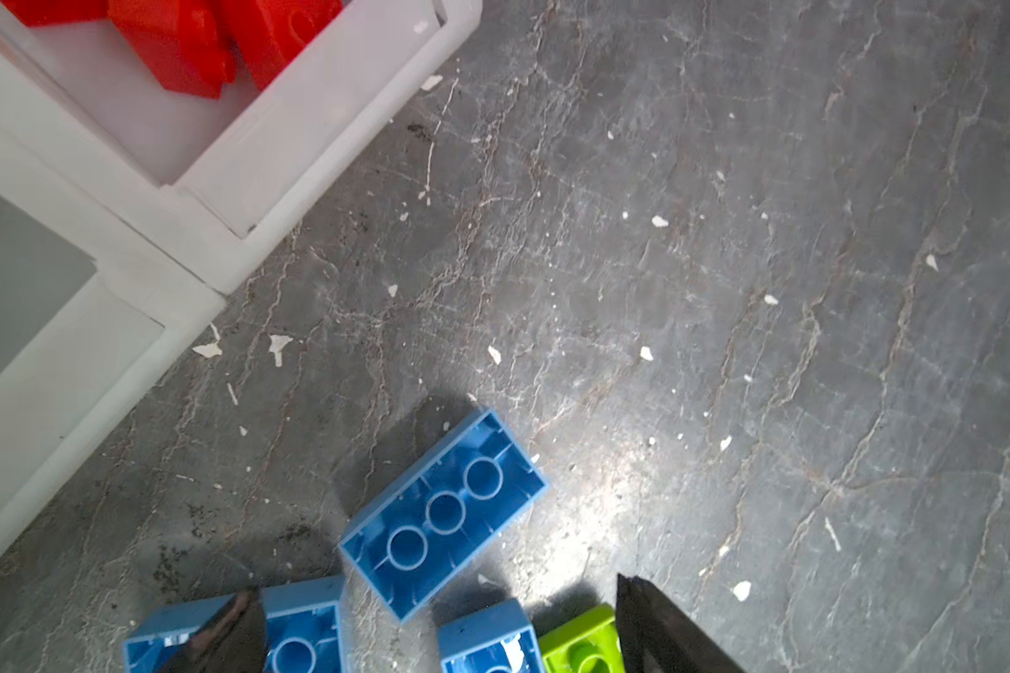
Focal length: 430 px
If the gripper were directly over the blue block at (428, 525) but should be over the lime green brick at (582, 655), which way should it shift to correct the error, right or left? Right
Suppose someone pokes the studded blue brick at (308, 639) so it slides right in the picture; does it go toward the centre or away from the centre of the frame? Toward the centre
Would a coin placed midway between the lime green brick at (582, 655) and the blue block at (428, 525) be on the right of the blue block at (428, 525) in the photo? Yes
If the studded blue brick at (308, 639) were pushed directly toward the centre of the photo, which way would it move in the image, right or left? Right
